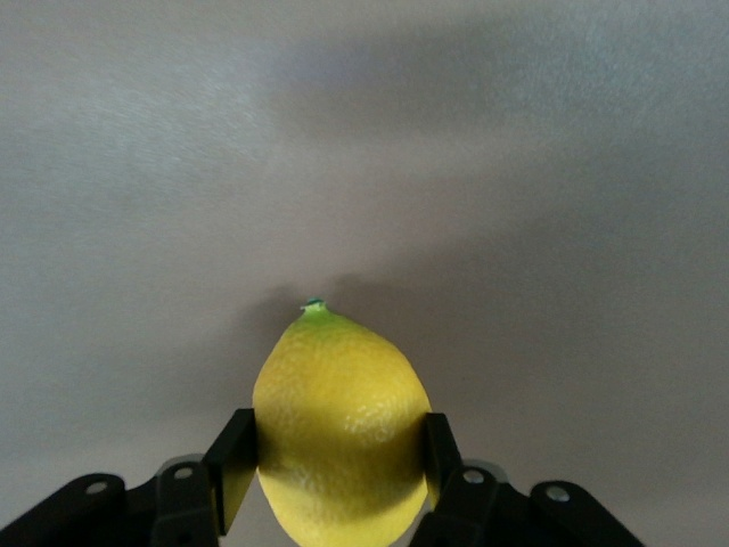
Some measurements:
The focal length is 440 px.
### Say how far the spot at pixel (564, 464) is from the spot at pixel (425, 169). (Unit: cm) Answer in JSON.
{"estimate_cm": 16}

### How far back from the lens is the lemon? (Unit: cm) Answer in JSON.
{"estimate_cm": 14}

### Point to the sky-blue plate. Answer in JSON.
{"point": null}

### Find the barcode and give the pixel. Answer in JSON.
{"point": null}

